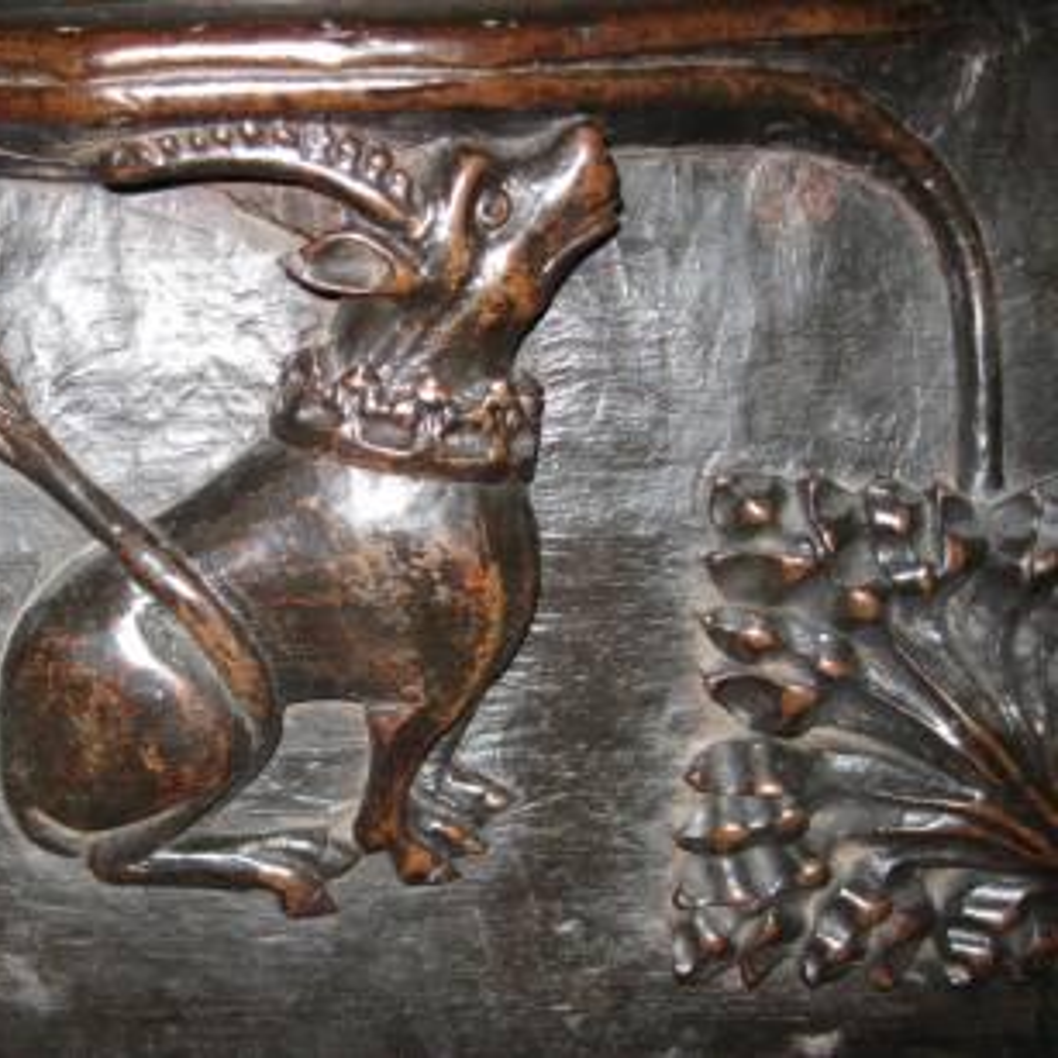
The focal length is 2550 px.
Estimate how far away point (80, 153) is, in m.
0.613
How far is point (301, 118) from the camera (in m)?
0.602
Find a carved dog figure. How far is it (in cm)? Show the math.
Pixel: (294, 515)
Endpoints: (122, 880), (473, 143)
Apparent size = √((473 − 122)² + (880 − 143)²) = 816 px
Actual size ≈ 19.9 cm
Distance = focal length × actual size / apparent size = 2550 × 19.9 / 816 = 62.2 cm
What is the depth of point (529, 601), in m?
0.630
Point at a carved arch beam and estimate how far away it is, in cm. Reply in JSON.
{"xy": [267, 77], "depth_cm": 59.6}
